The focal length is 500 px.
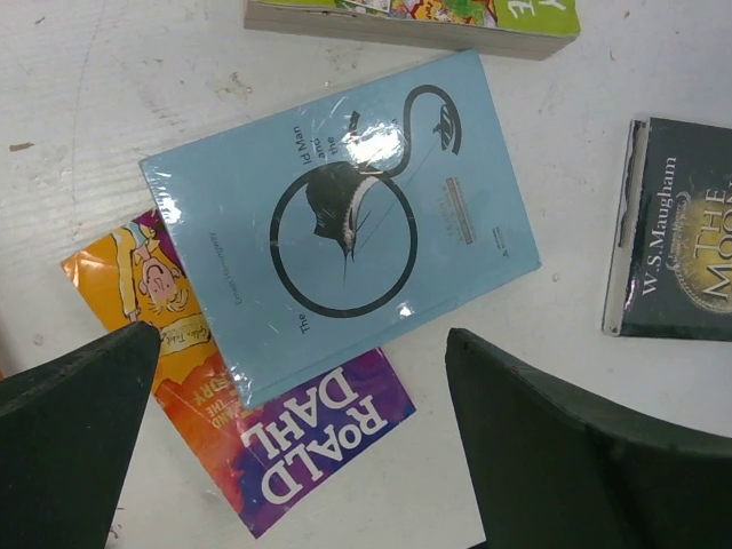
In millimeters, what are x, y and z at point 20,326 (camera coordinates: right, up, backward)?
(-200, -30, -266)

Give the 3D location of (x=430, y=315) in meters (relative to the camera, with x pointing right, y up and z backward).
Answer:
(0.039, -0.025, -0.314)

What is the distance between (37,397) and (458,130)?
0.281 meters

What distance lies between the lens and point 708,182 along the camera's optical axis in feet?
1.207

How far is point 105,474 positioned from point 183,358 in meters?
0.171

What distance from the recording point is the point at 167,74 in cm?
27.5

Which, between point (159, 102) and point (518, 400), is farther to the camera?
point (159, 102)

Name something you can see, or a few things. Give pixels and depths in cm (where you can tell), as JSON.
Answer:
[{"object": "bright green illustrated paperback", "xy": [531, 15]}, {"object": "black circle drawing", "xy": [337, 229], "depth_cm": 28.8}, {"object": "white table", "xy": [63, 103], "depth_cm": 26.1}]

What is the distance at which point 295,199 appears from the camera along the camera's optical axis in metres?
0.278

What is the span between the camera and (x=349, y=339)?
295 mm

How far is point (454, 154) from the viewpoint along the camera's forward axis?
12.36 inches

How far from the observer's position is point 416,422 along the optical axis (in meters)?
0.345

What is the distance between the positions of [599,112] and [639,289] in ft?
0.413

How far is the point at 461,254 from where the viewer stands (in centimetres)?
31.9

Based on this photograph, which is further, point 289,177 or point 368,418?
point 368,418

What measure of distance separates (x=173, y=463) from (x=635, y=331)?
0.327 meters

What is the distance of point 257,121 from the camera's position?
26.7 cm
